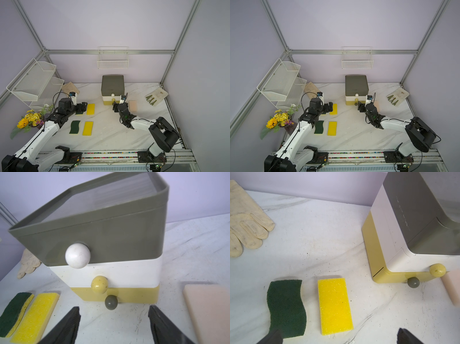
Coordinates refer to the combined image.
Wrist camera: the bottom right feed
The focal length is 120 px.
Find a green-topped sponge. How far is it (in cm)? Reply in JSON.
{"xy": [287, 308], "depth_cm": 24.5}
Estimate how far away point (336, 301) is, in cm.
27.6
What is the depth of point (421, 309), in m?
0.336
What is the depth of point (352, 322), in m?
0.265
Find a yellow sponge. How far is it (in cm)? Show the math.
Pixel: (334, 306)
Edges: (319, 307), (349, 304)
Apparent size = sqrt((349 - 319)**2 + (307 - 304)**2) = 30 px
Real size ~ 6.8 cm
Depth = focal length * real size / apparent size = 120 * 6.8 / 30 = 27.2 cm
